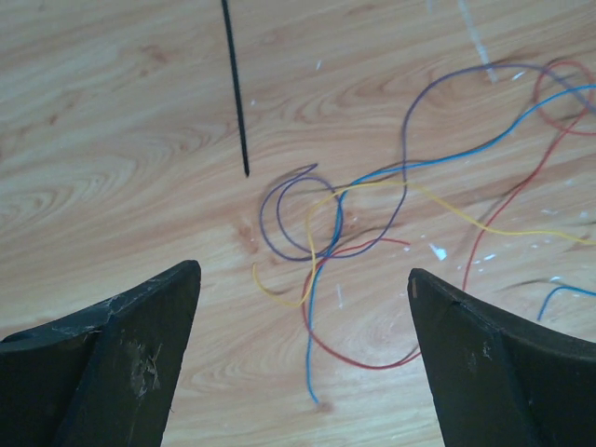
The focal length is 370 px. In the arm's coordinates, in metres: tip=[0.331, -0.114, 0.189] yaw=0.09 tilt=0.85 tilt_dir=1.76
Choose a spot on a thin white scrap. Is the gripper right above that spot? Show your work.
Thin white scrap: pixel (441, 253)
Spot straight below the gripper: (326, 242)
Gap right in the picture ~ 0.100 m
Gap up in the picture ~ -0.007 m
Picture right, in the arm's axes = (cos(yaw), sin(yaw)) = (cos(0.09), sin(0.09)) = (0.996, 0.090)
Picture up, in the arm's axes = (-sin(yaw), cos(yaw)) = (-0.090, 0.996)
Move = gap right * picture right + gap up * picture up = 0.100 * (0.996, 0.090) + (-0.007) * (-0.090, 0.996) = (0.100, 0.002) m
New position = tip + move = (0.331, -0.114) + (0.100, 0.002) = (0.431, -0.112) m
Length of the move = sqrt(0.100**2 + 0.002**2) = 0.100 m
Lined up (within 0.02 m)? 0.100 >= 0.02, so no
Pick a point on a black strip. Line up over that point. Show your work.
Black strip: pixel (233, 60)
Spot straight below the gripper: (326, 242)
Gap right in the picture ~ -0.084 m
Gap up in the picture ~ 0.156 m
Picture right, in the arm's axes = (cos(yaw), sin(yaw)) = (cos(0.09), sin(0.09)) = (0.996, 0.090)
Picture up, in the arm's axes = (-sin(yaw), cos(yaw)) = (-0.090, 0.996)
Move = gap right * picture right + gap up * picture up = -0.084 * (0.996, 0.090) + 0.156 * (-0.090, 0.996) = (-0.098, 0.148) m
New position = tip + move = (0.331, -0.114) + (-0.098, 0.148) = (0.233, 0.034) m
Length of the move = sqrt((-0.098)**2 + 0.148**2) = 0.178 m
Lined up before the move (within 0.02 m)? 0.178 >= 0.02, so no
